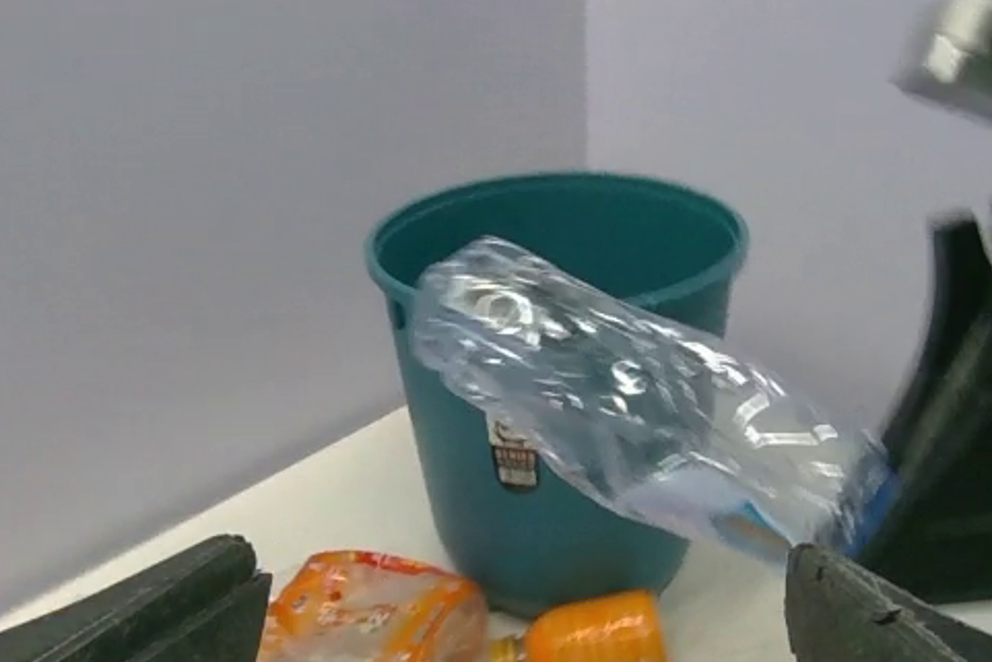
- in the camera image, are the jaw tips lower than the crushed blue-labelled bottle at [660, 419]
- Yes.
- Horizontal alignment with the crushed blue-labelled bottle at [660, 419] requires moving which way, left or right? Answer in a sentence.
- With respect to the fingers, the crushed blue-labelled bottle at [660, 419] is located on the right.
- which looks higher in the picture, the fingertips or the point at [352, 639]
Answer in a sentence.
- In the picture, the fingertips appear higher than the point at [352, 639].
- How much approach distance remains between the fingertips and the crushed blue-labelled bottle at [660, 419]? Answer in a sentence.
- Looking down the gripper's axis, the fingertips are behind the crushed blue-labelled bottle at [660, 419] by 0.095 m.
